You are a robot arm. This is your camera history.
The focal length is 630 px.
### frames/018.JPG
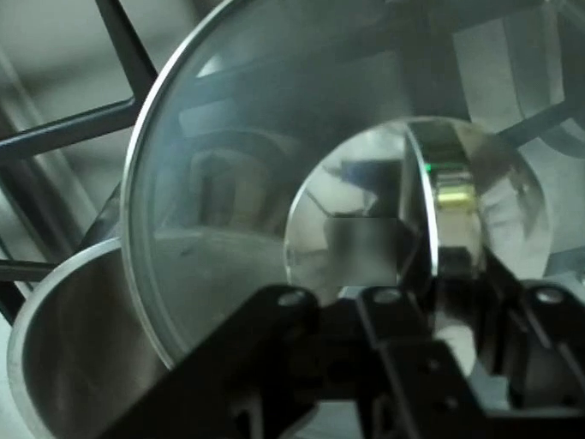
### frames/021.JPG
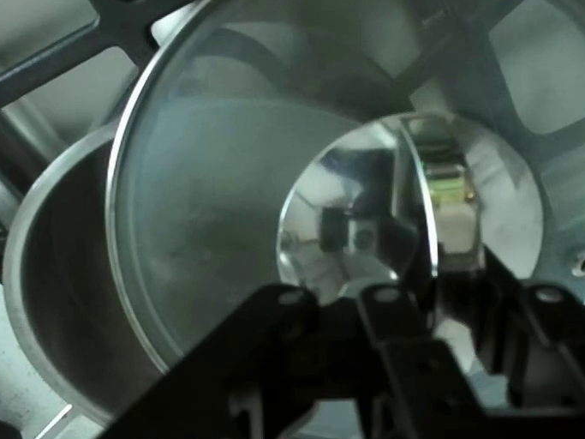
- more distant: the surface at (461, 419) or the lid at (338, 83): The lid at (338, 83)
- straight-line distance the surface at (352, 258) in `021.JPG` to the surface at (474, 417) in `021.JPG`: 9.9 cm
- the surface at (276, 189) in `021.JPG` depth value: 19.5 cm
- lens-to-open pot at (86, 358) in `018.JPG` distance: 28.6 cm
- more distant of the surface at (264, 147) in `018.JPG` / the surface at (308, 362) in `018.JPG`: The surface at (264, 147) in `018.JPG`
